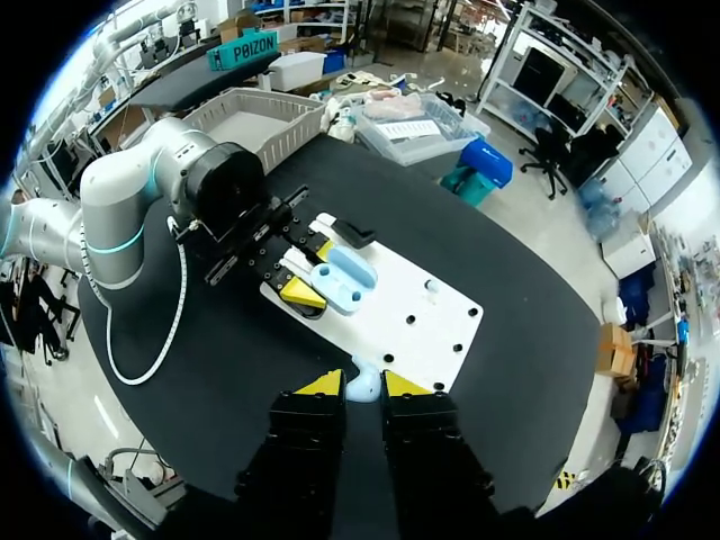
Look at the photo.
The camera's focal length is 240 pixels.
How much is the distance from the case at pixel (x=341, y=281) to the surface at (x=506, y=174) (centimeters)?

Around 128.1 centimeters.

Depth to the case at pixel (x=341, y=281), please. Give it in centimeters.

I'd say 19.2 centimeters.

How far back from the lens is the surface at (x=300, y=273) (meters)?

It's roughly 0.325 meters from the lens.

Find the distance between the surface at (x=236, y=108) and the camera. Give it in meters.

Maybe 0.472 meters.

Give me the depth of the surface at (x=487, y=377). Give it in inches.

Estimated at 12.0 inches.

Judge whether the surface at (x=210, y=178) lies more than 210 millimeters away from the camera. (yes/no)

No

